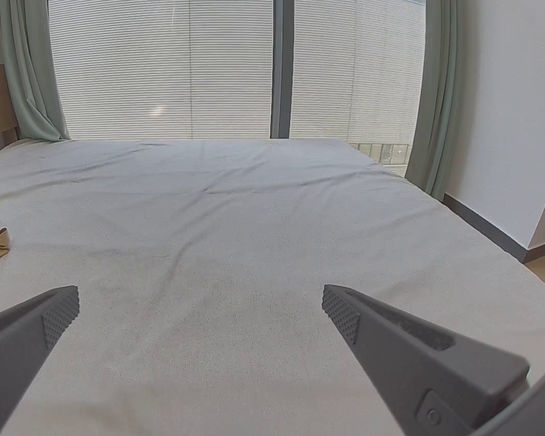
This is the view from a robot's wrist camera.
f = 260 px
The spot at pixel 163,42 sits 115.4 centimetres from the camera.
The spot at pixel 364,148 sits 166.8 centimetres from the camera.
The spot at pixel 65,187 sits 69.0 centimetres from the camera.
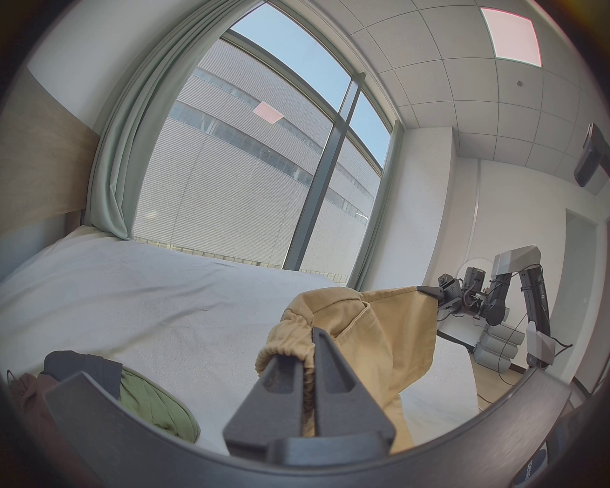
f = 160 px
The spot at pixel 360,132 sits 179.3 centimetres from the camera.
The spot at pixel 235,345 sits 36.8 centimetres from the camera.
The spot at pixel 412,178 sits 192.2 centimetres from the camera.
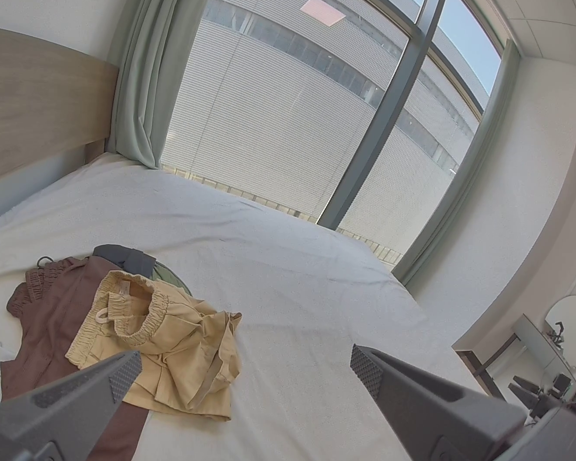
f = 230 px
The spot at pixel 219,128 sits 126.1 centimetres from the camera.
The spot at pixel 231,211 sits 109.0 centimetres from the camera.
The spot at pixel 366,197 sits 175.1 centimetres from the camera.
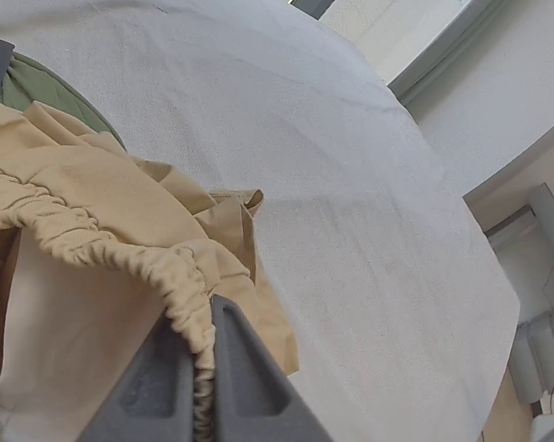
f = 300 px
The spot at pixel 311,171 sits 44.7 centimetres from the camera.
The spot at pixel 67,60 sits 22.9 centimetres from the camera.
The spot at pixel 141,47 sits 31.8 centimetres from the camera.
